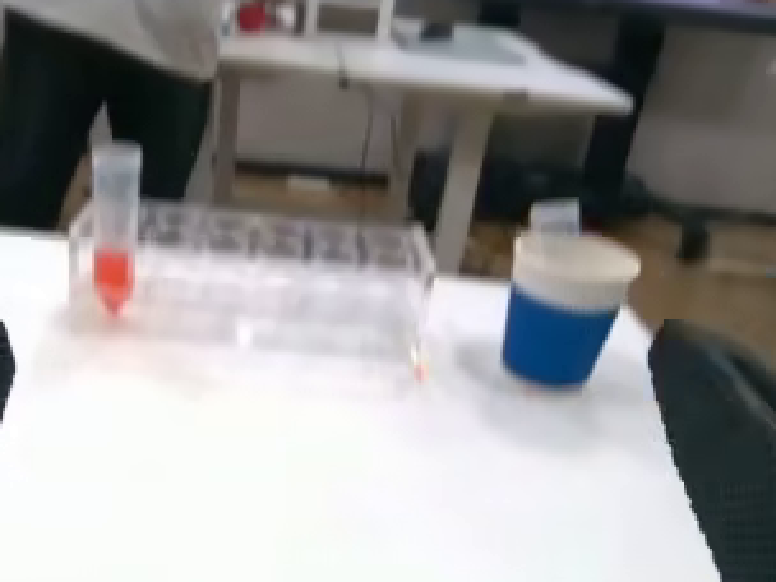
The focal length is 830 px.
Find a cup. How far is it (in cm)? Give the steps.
Location: (573, 269)
Endpoints: (561, 384), (580, 237)
Apparent size = √((580 − 561)² + (384 − 237)²) = 148 px
True size ≈ 9.9 cm
Distance from the camera = focal length × true size ÷ apparent size = 830 × 9.9 ÷ 148 = 55.5 cm
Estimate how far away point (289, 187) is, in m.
3.394
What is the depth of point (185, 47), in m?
1.359
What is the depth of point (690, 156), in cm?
348.0
